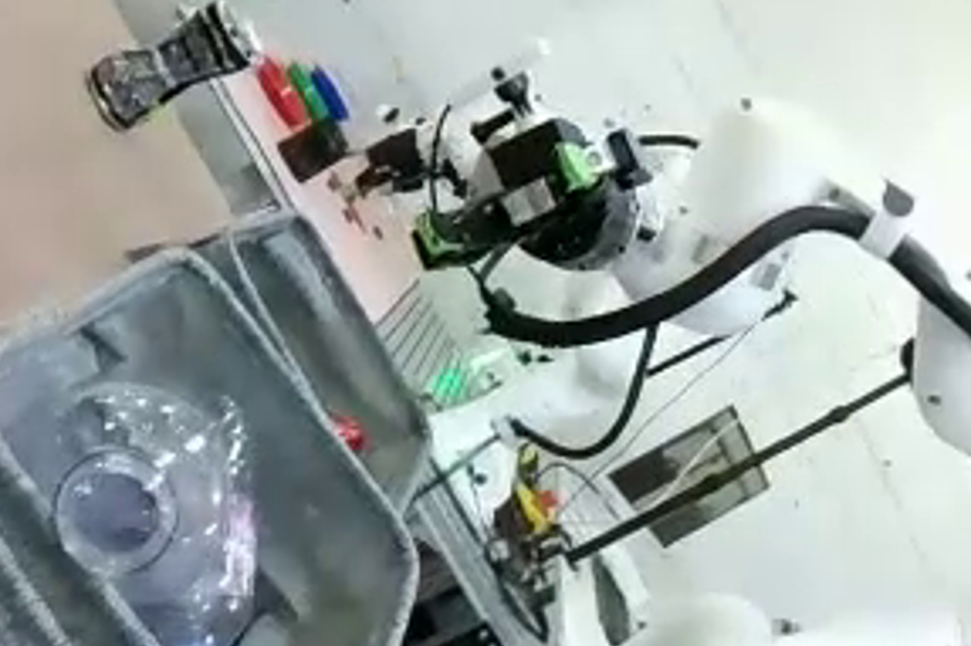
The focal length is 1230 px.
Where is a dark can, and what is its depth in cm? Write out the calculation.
Position in the image: (174, 69)
Endpoints: (97, 101), (247, 23)
Size in pixels = √((247 - 97)² + (101 - 23)²) = 169 px
Actual size ≈ 13.0 cm
Distance from the camera = focal length · actual size / size in pixels = 1230 · 13.0 / 169 = 94.6 cm
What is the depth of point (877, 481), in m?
3.289
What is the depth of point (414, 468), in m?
0.905
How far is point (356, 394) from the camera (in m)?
1.020
